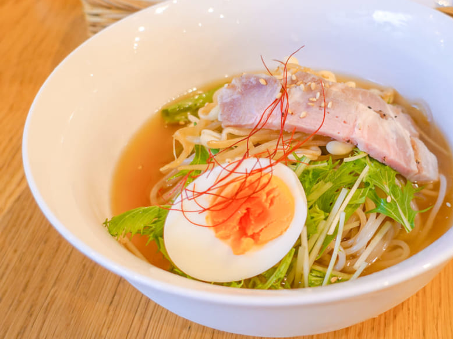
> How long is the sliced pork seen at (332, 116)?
8.9 cm
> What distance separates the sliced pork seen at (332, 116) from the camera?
24.0 cm
